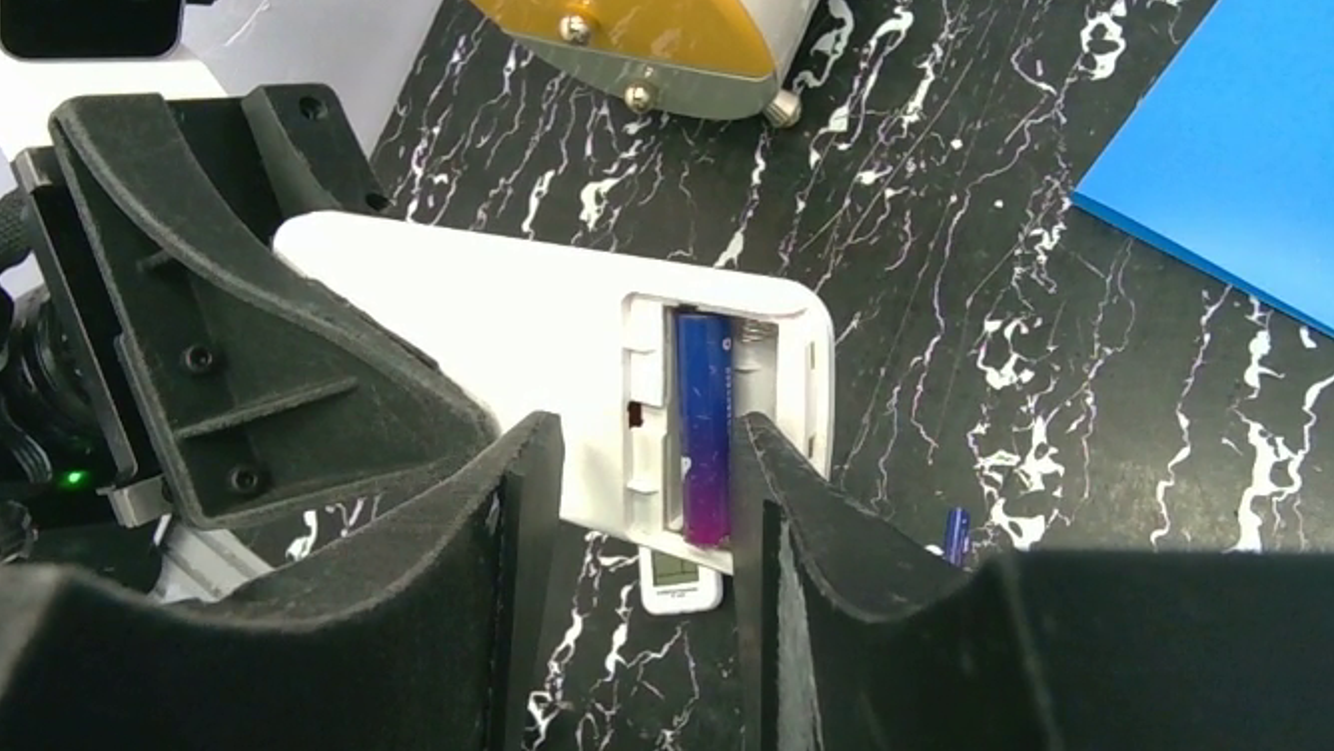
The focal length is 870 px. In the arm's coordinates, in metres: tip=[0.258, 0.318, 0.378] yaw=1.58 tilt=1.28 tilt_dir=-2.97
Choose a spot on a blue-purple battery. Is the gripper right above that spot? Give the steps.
Blue-purple battery: pixel (703, 330)
Going straight down, the gripper lands at: (658, 438)
Error right in the picture: about 0.013 m
Error up in the picture: about 0.016 m
Picture right, in the arm's axes = (cos(yaw), sin(yaw)) = (cos(1.58), sin(1.58)) = (-0.009, 1.000)
Picture up, in the arm's axes = (-sin(yaw), cos(yaw)) = (-1.000, -0.009)
Move = error right * picture right + error up * picture up = 0.013 * (-0.009, 1.000) + 0.016 * (-1.000, -0.009) = (-0.016, 0.013) m
Goal = tip + move = (0.258, 0.318) + (-0.016, 0.013) = (0.242, 0.331) m
Length of the move = sqrt((-0.016)^2 + 0.013^2) = 0.021 m
Lined up (within 0.02 m)? 0.021 >= 0.02, so no
